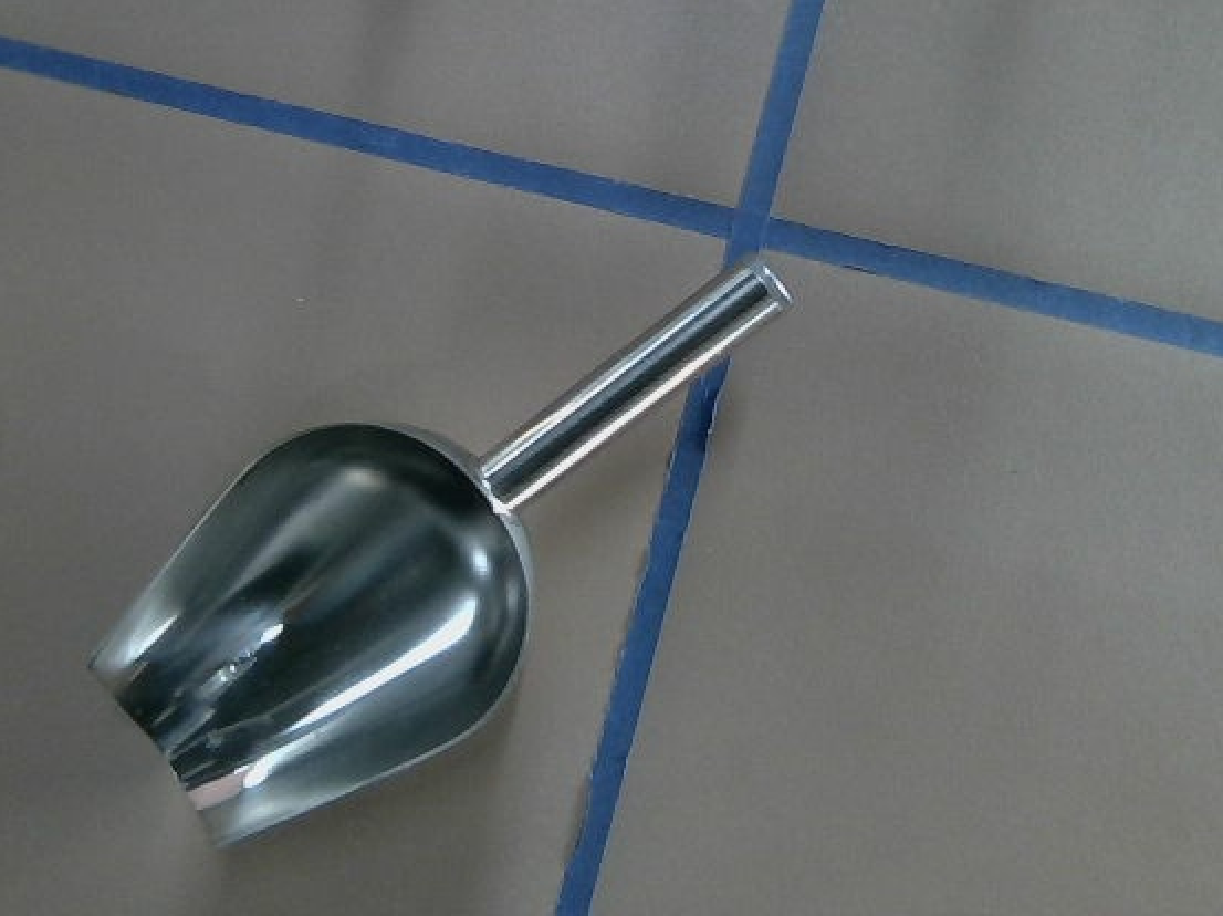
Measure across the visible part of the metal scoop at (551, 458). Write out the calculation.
Physical span: about 22.8 cm
Opposite edges: (160, 745), (783, 290)
Span in pixels = sqrt((783 - 160)^2 + (745 - 290)^2) = 771 px
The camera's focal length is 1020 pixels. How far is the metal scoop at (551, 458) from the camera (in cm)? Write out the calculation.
Distance = focal length * physical span / span in pixels = 1020 * 22.8 / 771 = 30.2 cm
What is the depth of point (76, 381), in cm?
33.8
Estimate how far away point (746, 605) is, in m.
0.317
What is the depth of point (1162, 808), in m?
0.305
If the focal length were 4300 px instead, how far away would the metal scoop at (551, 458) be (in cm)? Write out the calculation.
Distance = focal length * physical span / span in pixels = 4300 * 22.8 / 771 = 127.2 cm
